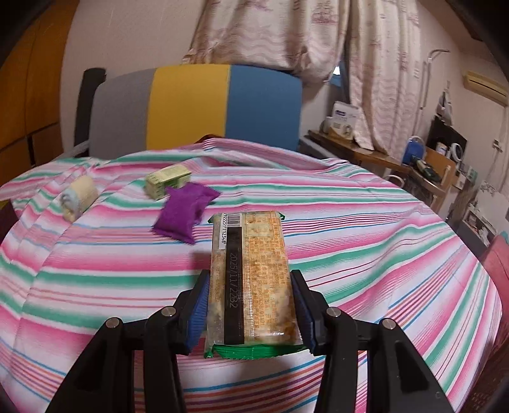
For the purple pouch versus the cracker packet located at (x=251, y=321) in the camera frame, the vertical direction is up.
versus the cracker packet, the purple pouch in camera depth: farther
